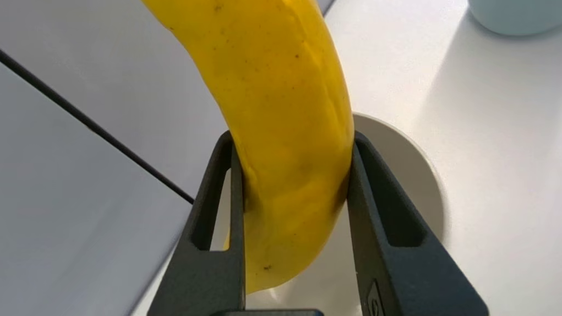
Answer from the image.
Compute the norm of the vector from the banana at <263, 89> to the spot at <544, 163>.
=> Close to 8.5 inches.
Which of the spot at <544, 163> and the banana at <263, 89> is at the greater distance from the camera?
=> The more distant is the spot at <544, 163>.
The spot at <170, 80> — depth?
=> Roughly 8.4 inches.
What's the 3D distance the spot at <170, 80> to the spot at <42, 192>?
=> 3.7 inches or so.
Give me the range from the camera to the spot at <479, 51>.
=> About 10.8 inches from the camera.
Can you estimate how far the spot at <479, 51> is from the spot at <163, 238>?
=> Best guess: 10.9 inches.
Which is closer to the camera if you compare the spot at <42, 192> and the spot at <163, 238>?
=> the spot at <42, 192>
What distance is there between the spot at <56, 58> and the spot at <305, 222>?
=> Roughly 5.4 inches.
